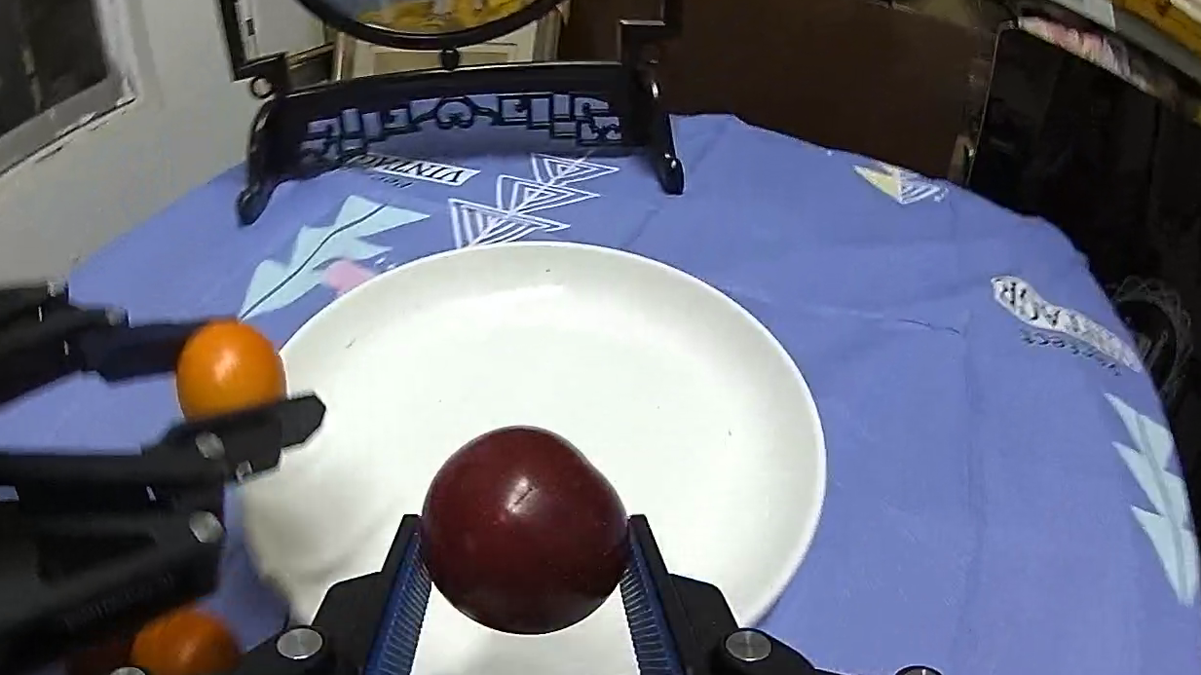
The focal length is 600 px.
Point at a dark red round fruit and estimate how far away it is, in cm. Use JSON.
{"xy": [525, 527], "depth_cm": 9.7}
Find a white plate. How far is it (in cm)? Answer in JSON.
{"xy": [612, 352], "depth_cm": 31.4}
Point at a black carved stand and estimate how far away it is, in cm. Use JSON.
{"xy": [596, 105], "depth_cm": 50.0}
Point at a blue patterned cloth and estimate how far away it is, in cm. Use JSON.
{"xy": [1007, 536], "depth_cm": 21.2}
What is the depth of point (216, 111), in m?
1.224
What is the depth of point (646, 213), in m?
0.445
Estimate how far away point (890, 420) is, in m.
0.273
